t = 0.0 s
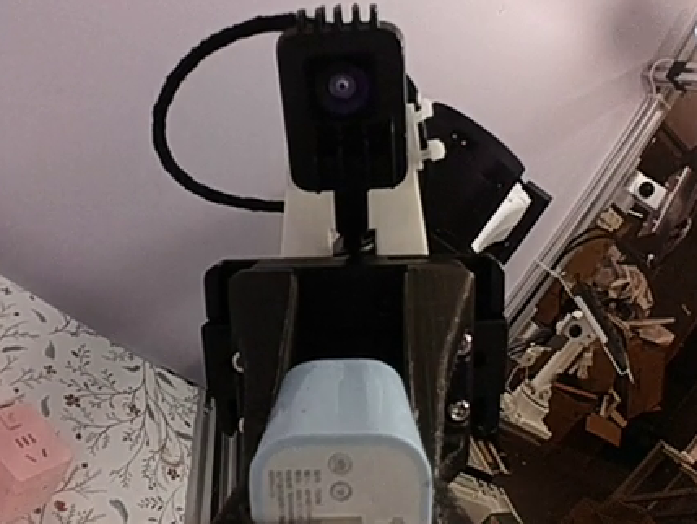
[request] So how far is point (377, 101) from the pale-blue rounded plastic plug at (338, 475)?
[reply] 10.5 centimeters.
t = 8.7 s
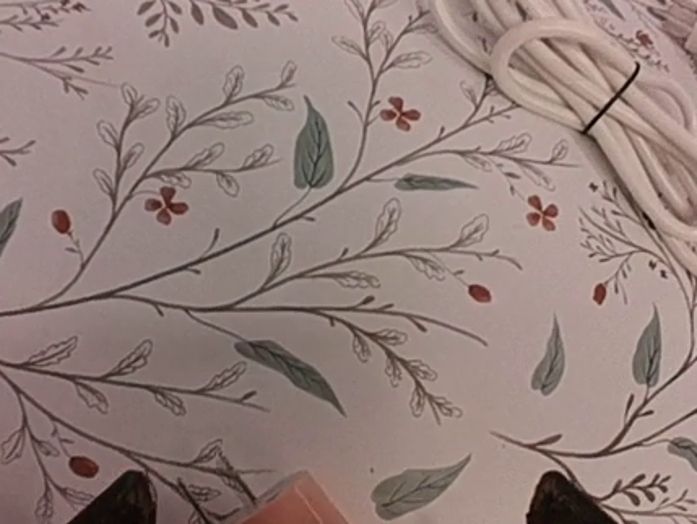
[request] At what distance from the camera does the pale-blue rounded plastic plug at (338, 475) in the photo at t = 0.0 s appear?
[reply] 7.6 centimeters.
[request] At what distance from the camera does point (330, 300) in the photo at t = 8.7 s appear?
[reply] 16.3 centimeters.
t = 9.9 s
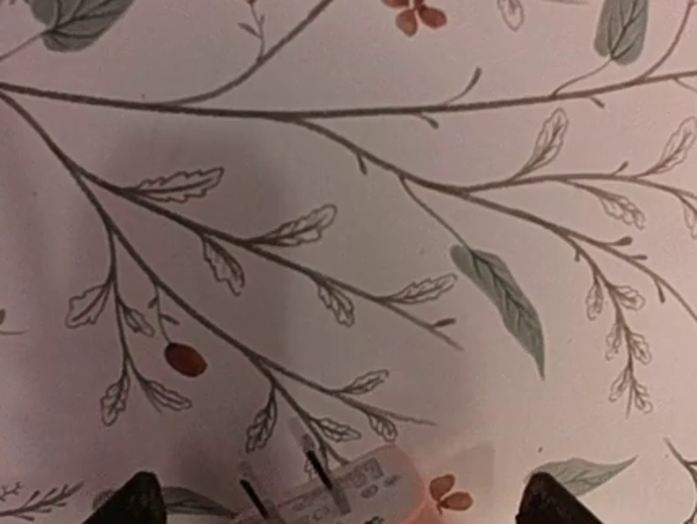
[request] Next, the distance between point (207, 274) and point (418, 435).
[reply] 5.3 centimeters.
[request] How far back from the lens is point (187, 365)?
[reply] 10.1 centimeters.
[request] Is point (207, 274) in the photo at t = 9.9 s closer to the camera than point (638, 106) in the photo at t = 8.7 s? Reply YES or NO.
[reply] YES.
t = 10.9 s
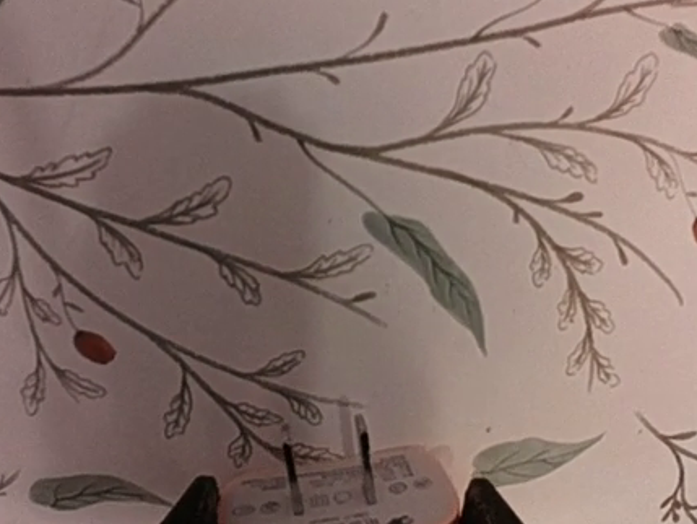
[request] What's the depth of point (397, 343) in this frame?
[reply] 10.2 centimeters.
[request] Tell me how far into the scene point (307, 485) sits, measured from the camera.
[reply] 8.9 centimeters.
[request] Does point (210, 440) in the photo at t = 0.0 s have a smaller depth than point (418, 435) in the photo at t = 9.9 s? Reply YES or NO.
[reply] NO.
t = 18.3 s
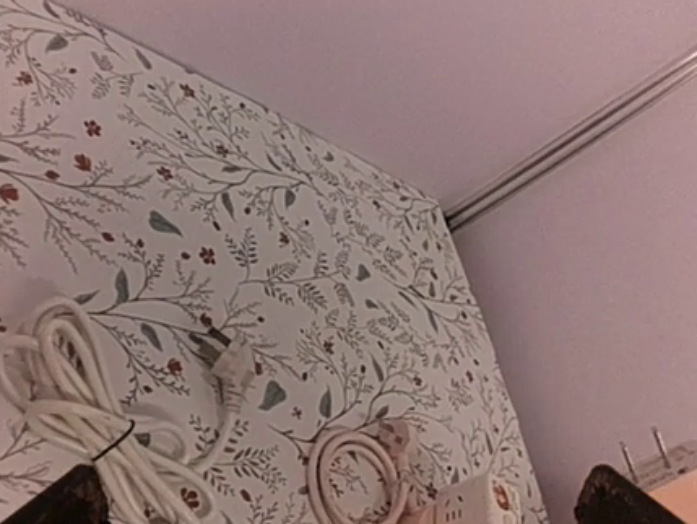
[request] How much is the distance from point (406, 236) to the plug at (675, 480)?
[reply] 61.2 centimeters.
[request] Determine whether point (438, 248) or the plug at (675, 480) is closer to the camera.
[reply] The plug at (675, 480).
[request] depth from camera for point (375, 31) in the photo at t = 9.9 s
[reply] 9.7 centimeters.
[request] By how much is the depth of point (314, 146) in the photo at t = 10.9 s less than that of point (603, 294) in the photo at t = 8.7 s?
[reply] 9.5 centimeters.
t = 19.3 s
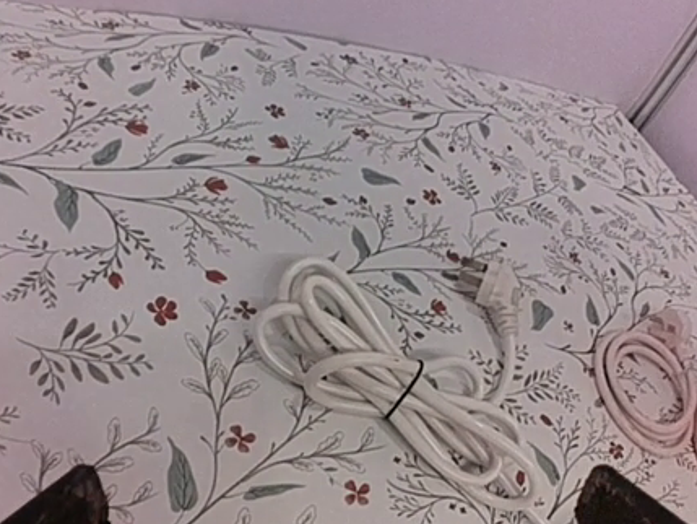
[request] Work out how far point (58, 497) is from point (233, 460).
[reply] 17.3 centimeters.
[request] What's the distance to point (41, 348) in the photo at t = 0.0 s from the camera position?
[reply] 55.2 centimeters.
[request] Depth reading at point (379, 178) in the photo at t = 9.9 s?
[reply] 10.1 centimeters.
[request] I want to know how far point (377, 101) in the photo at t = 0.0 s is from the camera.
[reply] 14.9 centimeters.
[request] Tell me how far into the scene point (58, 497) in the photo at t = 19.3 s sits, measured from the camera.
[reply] 8.0 centimeters.
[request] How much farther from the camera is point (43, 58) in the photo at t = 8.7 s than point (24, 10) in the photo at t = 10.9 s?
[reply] 8.8 centimeters.
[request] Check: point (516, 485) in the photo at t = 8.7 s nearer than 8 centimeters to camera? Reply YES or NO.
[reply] NO.
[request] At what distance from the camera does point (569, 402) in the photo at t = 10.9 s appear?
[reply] 11.1 centimeters.
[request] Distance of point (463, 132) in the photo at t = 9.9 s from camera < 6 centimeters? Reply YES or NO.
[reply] NO.
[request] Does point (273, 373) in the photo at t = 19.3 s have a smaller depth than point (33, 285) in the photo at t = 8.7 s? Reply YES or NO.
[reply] NO.
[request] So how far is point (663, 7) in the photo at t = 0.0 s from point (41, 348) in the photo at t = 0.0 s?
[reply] 96.2 centimeters.
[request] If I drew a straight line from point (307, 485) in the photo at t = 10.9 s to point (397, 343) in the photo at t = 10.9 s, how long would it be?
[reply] 3.1 centimeters.
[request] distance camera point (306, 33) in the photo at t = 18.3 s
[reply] 55.3 centimeters.
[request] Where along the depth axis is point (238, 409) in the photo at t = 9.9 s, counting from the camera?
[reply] 10.3 centimeters.
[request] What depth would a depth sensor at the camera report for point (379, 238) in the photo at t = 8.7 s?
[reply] 17.4 centimeters.
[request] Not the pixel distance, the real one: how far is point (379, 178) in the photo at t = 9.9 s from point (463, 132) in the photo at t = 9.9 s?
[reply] 1.9 centimeters.
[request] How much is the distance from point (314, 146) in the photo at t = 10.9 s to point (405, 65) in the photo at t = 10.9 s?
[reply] 2.1 centimeters.
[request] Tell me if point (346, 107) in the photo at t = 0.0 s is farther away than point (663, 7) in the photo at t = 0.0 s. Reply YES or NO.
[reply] NO.
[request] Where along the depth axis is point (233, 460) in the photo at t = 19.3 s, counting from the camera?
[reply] 24.5 centimeters.
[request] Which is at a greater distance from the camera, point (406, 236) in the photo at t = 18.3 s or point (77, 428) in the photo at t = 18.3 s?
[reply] Point (406, 236) in the photo at t = 18.3 s.
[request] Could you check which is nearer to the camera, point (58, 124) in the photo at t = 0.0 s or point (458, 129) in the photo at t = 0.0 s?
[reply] Point (458, 129) in the photo at t = 0.0 s.
